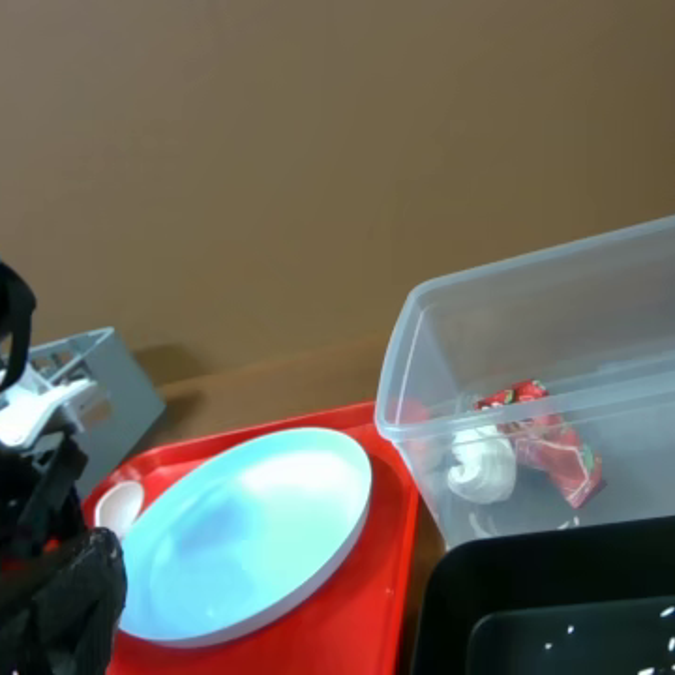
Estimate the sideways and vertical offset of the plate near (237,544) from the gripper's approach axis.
Left 121 mm and down 225 mm.
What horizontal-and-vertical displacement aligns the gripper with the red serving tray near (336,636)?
Left 42 mm and down 202 mm.
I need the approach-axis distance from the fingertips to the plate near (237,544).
Approximately 238 mm.
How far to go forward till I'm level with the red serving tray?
Approximately 149 mm.
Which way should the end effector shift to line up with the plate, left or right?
Left.
